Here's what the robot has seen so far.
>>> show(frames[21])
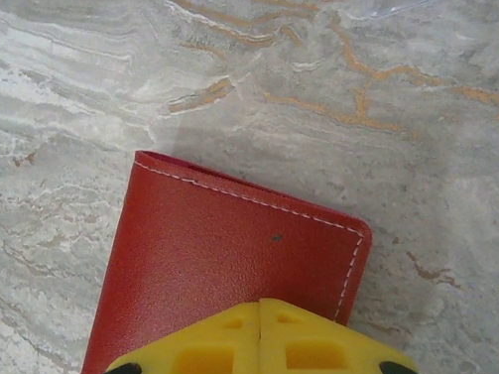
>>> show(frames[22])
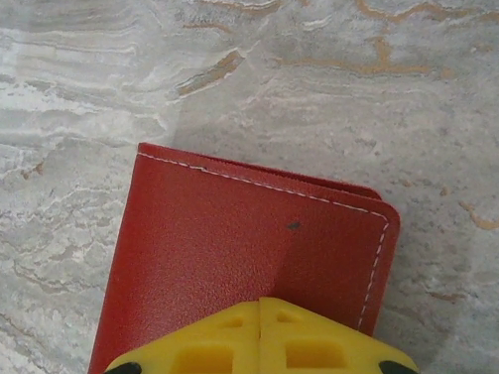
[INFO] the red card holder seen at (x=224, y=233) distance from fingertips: 2 cm.
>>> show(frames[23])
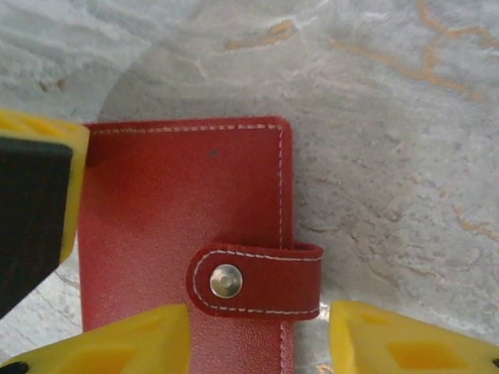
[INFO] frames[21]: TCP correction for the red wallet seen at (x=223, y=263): Left 1 cm / up 1 cm.
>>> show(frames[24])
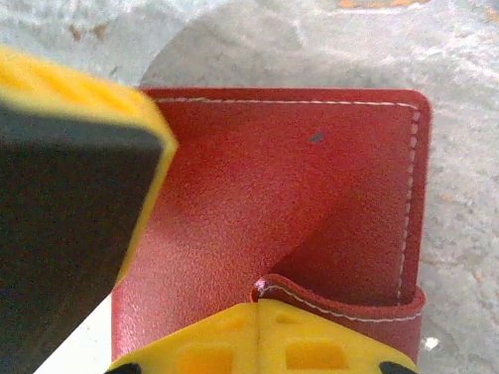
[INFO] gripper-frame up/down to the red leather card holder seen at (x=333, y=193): Up 3 cm.
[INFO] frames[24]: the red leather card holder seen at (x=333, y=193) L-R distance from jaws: Right 2 cm.
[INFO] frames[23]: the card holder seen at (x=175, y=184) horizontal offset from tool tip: Left 3 cm.
